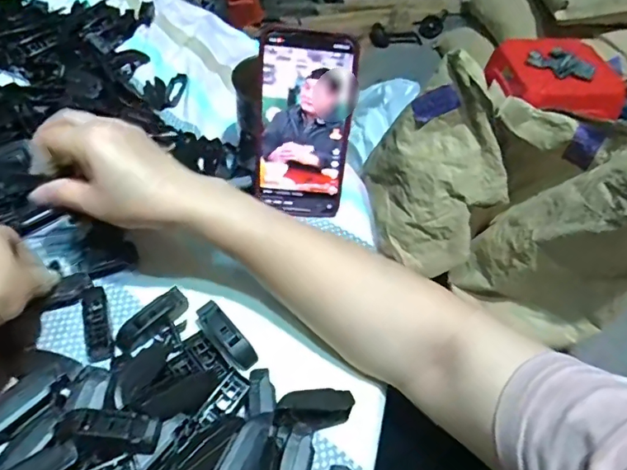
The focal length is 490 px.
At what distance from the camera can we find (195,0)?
2185 mm

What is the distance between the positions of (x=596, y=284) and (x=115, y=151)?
0.972 metres

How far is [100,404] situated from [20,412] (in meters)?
0.041

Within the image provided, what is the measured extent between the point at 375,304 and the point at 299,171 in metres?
0.151

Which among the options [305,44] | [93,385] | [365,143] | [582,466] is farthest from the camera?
[365,143]

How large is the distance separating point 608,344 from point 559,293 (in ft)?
1.742

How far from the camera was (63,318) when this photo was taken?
37.1 cm

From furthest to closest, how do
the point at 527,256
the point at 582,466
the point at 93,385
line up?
the point at 527,256, the point at 93,385, the point at 582,466

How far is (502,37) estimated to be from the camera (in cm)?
204.9

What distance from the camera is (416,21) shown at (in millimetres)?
2487

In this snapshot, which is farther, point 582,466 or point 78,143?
point 78,143

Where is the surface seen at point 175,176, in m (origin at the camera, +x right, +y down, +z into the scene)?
(-0.093, -0.040, 0.335)

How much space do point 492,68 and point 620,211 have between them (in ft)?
2.668

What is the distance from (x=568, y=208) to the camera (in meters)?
0.913

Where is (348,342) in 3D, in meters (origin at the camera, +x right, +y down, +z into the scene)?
(0.024, 0.074, 0.341)

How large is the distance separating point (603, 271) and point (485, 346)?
2.526 ft

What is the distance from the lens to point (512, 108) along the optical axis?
37.14 inches

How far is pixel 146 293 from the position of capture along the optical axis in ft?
1.279

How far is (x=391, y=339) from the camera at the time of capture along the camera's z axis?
0.333 metres

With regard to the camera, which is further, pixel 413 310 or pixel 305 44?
pixel 305 44

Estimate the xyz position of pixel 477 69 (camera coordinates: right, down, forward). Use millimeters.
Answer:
(306, -309, 904)

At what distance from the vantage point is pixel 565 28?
72.75 inches
